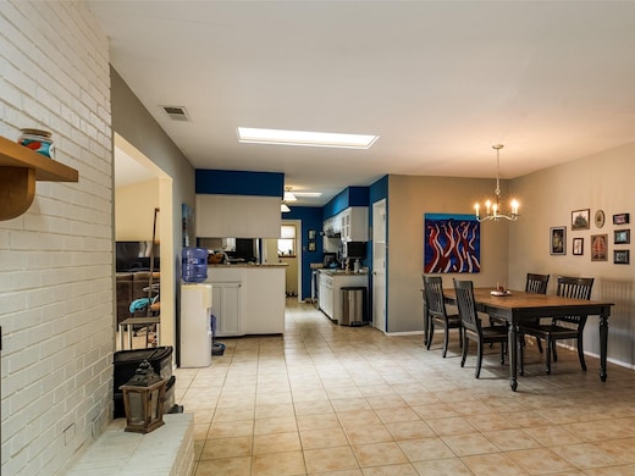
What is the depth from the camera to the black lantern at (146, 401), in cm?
216.0
